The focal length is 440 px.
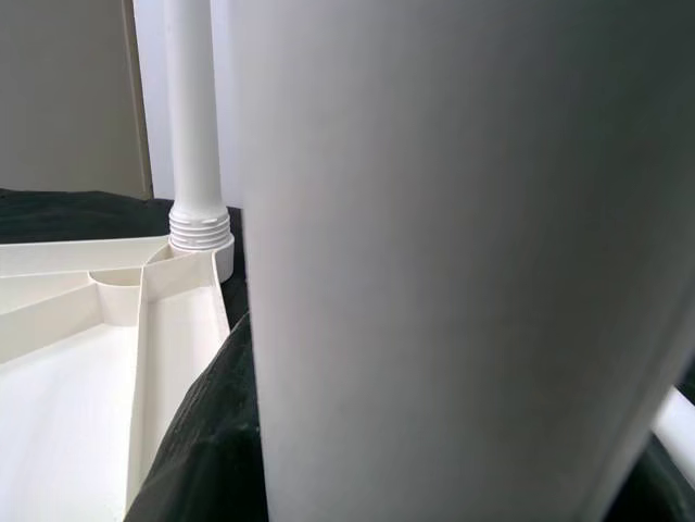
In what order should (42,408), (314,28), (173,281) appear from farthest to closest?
(173,281)
(42,408)
(314,28)

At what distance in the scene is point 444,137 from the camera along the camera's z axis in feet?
0.143

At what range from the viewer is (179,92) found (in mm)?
360

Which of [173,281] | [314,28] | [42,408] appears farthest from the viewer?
[173,281]

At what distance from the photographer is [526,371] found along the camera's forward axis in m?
0.054

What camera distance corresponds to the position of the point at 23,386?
23.8 cm

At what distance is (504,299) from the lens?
5.0 cm

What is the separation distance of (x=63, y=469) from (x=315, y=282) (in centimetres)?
21.0

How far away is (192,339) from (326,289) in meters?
0.266

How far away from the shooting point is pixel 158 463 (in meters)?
0.058

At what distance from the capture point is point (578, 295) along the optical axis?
5.0 centimetres

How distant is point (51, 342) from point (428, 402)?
0.295 m

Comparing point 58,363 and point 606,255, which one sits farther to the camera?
point 58,363

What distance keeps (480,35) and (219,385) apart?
0.056m

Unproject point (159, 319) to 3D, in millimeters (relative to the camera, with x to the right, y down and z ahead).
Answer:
(-132, 47, 310)

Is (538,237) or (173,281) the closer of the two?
(538,237)

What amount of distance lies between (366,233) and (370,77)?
1.6 centimetres

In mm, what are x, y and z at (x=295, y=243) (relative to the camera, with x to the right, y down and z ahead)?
(-6, -1, 52)

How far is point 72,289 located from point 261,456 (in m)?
0.278

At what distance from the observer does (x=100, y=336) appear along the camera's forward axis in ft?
0.942

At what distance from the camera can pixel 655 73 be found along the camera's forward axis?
4.1 cm

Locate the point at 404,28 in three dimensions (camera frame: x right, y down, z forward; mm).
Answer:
(5, -20, 40)
